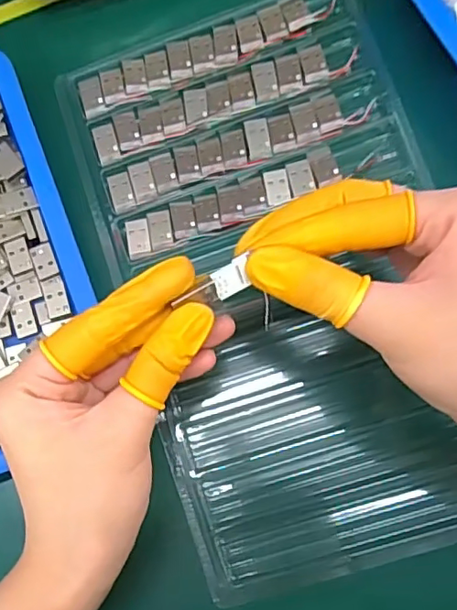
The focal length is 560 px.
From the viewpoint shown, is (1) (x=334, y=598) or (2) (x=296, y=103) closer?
(1) (x=334, y=598)

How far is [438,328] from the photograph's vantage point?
0.203 m

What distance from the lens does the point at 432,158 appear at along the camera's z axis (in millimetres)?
313

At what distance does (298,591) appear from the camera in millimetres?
261

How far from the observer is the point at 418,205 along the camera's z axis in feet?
0.687

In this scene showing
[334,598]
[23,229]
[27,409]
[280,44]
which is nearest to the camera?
[27,409]

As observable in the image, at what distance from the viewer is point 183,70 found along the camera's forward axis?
32.1 cm

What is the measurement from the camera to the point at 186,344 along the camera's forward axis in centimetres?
20.2

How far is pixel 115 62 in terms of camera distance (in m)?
0.324

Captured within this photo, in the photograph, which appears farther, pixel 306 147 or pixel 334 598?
pixel 306 147

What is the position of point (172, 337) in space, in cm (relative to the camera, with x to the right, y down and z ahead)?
(-2.0, 1.2, 19.9)

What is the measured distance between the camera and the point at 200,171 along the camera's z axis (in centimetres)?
30.5

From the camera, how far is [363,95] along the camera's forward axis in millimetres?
319

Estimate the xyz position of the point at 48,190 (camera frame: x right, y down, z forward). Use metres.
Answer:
(-0.092, -0.056, 0.286)

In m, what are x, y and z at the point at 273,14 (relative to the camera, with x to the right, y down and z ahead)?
(0.020, -0.147, 0.330)

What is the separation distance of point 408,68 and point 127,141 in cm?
14.8

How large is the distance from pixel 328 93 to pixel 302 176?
0.045 meters

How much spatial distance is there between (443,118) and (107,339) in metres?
0.216

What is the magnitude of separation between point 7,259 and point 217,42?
0.159 meters

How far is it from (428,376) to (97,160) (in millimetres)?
202

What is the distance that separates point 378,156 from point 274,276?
135 mm

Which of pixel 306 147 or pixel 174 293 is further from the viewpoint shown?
pixel 306 147

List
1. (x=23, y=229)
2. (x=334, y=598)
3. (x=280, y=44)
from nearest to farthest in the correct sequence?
(x=334, y=598), (x=23, y=229), (x=280, y=44)
